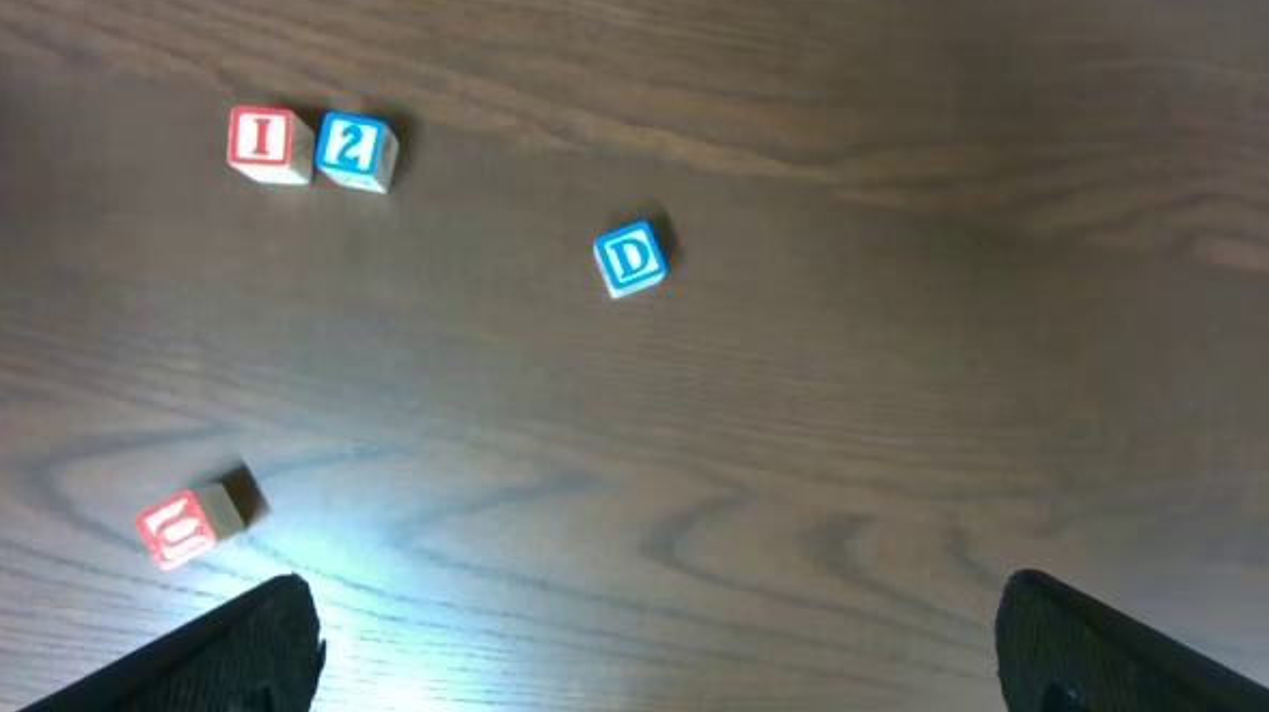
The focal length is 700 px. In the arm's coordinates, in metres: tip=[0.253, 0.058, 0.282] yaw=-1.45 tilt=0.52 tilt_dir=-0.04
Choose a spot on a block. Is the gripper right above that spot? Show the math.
Block: pixel (268, 134)
Where the gripper would land: (603, 479)
Gap right in the image ~ -0.170 m
Gap up in the image ~ 0.174 m
Image right, in the arm's axes = (cos(yaw), sin(yaw)) = (cos(-1.45), sin(-1.45)) = (0.121, -0.993)
Image up, in the arm's axes = (-sin(yaw), cos(yaw)) = (0.993, 0.121)
Move = gap right * image right + gap up * image up = -0.170 * (0.121, -0.993) + 0.174 * (0.993, 0.121) = (0.152, 0.190) m
Target = tip + move = (0.253, 0.058) + (0.152, 0.190) = (0.405, 0.248) m
Length of the move = sqrt(0.152**2 + 0.190**2) = 0.243 m
Lined up (within 0.02 m)? 0.243 >= 0.02, so no
